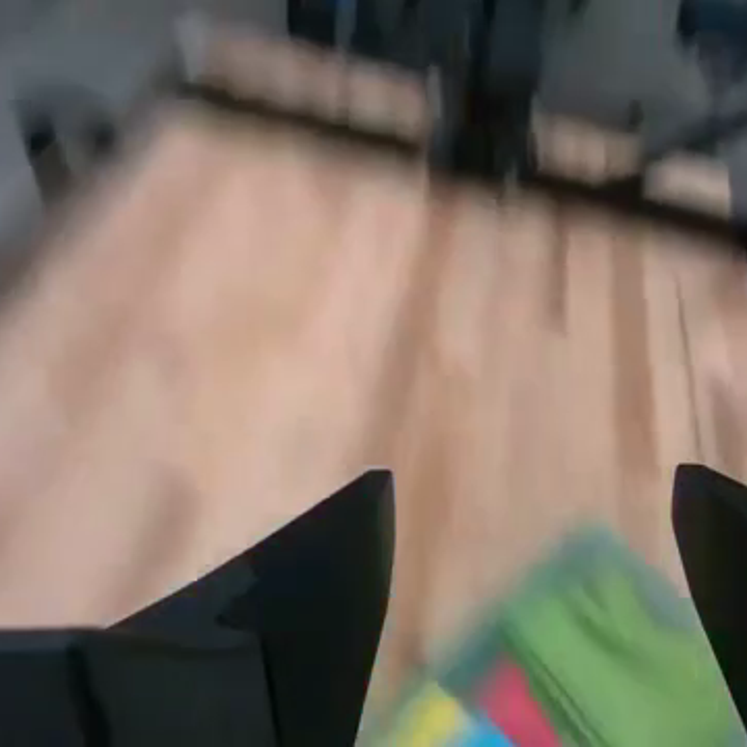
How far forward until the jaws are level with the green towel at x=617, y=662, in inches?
The green towel at x=617, y=662 is 9.0 inches ahead.
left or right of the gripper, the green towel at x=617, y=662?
Should be right.
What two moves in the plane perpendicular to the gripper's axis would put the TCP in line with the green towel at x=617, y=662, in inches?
It's 3.1 inches right and 9.6 inches down in the gripper's frame.
